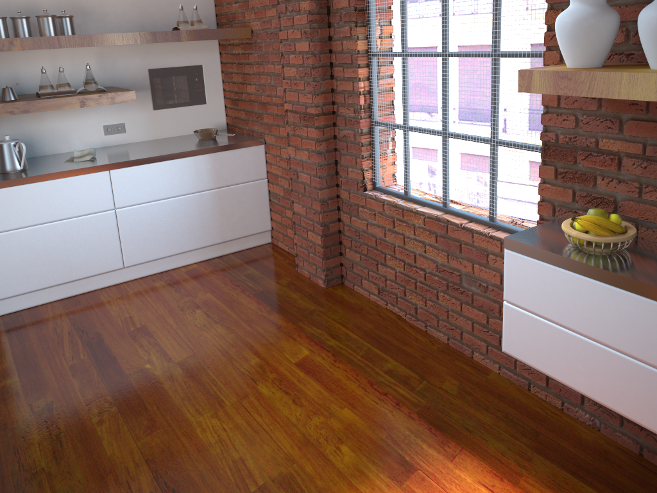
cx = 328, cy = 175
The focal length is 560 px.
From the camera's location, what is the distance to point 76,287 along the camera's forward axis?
383cm

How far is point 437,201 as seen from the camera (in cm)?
315

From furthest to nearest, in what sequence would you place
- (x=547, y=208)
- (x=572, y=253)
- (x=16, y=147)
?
1. (x=16, y=147)
2. (x=547, y=208)
3. (x=572, y=253)

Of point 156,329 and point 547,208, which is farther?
point 156,329

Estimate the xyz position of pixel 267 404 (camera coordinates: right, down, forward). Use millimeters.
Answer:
(-278, 1051, 2588)

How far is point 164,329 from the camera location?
3.32 meters

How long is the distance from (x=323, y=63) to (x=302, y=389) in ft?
6.08

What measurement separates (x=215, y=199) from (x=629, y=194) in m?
2.96

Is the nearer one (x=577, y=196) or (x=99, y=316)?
(x=577, y=196)

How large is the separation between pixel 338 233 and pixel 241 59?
5.57ft

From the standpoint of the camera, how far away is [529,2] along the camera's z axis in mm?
5958

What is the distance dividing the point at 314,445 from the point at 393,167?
5.64ft

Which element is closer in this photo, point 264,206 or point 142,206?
point 142,206

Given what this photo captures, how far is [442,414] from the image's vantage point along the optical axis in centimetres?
246

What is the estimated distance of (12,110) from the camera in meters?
3.47

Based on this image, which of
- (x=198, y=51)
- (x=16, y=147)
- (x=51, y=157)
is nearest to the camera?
(x=16, y=147)

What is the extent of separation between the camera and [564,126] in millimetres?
2184

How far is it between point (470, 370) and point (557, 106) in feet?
4.46

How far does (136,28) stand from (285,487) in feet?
11.6

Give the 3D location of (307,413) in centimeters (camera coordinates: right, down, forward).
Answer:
(-10, 106, 251)

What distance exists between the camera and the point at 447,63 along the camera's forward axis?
2725mm

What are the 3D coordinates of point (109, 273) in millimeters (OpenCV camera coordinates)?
(-1528, 681, 3936)

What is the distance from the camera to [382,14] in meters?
3.25
